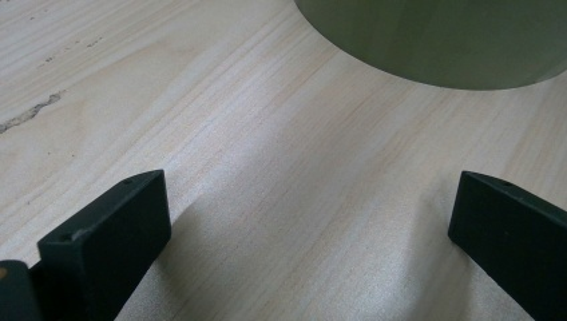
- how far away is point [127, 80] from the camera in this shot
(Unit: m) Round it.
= 0.13
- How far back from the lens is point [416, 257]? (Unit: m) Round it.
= 0.09
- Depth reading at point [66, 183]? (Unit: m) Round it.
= 0.10
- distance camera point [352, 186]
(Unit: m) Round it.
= 0.10
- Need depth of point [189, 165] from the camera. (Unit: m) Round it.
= 0.11
